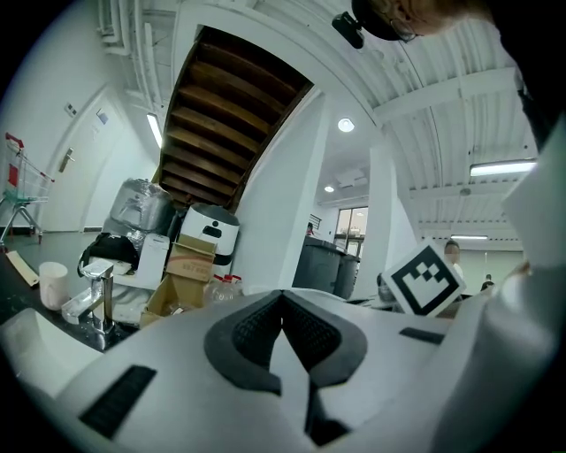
[request] What is the distance between the camera and the point at [218, 243]? No need to be exact.
[reply] About 111 cm.
[request] Of the point at [363, 276] and the point at [183, 263], which sits deeper in the scene?
[reply] The point at [363, 276].
[request] What distance separates the point at [306, 177] from the camera? No need to be exact.
[reply] About 76 cm.
[request] How far from the camera would you say the point at [349, 204] is? No need to be exact.
[reply] About 664 cm.
[request] Guess how far the point at [301, 230] is from the lens. No need to be exact.
[reply] About 73 cm.
[request] I'd like the distance from the camera to the point at [261, 227]. No need to be exact.
[reply] About 107 cm.
